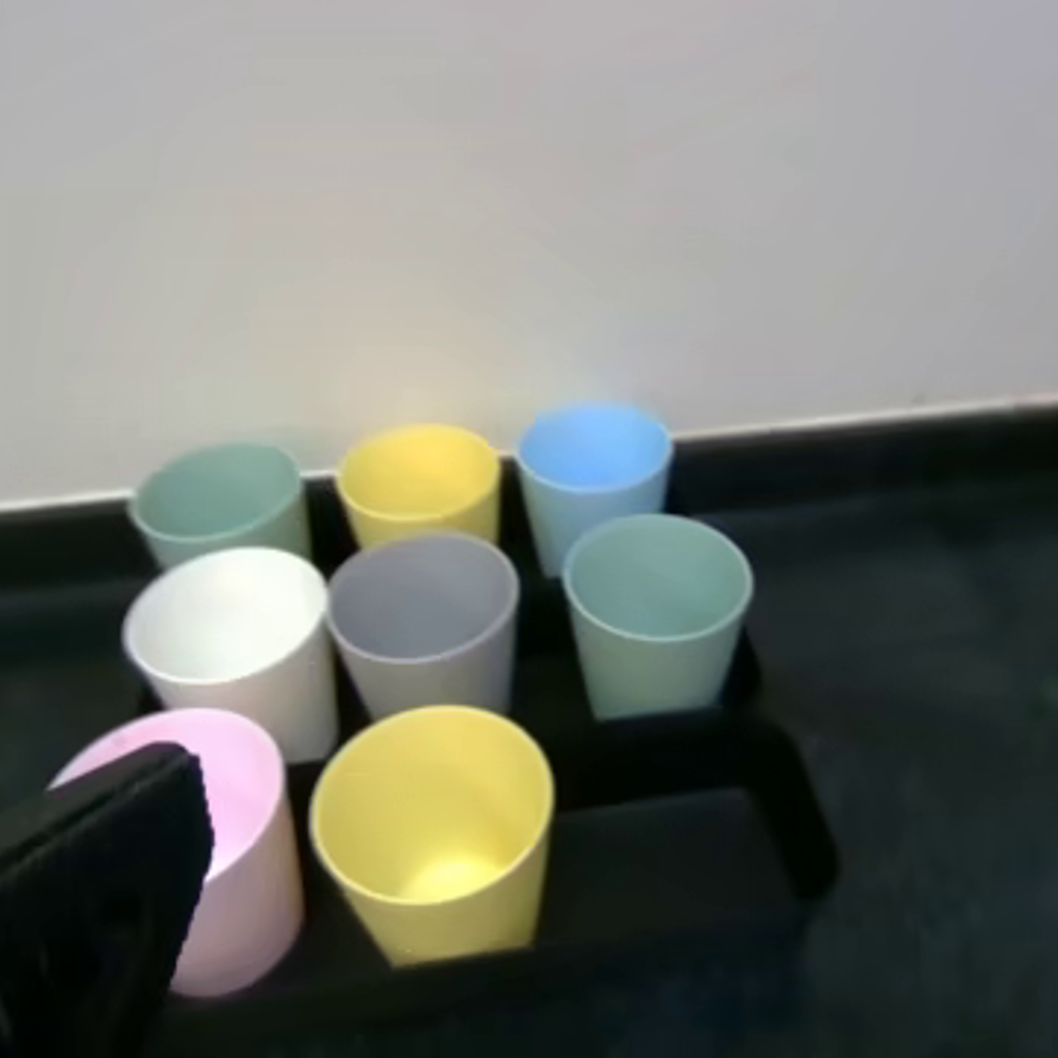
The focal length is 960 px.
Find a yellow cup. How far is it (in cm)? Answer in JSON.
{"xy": [430, 836], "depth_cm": 35.2}
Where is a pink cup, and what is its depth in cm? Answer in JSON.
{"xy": [248, 865], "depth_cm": 29.2}
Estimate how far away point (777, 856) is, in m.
0.383
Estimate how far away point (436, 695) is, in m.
0.361
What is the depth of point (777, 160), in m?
0.441
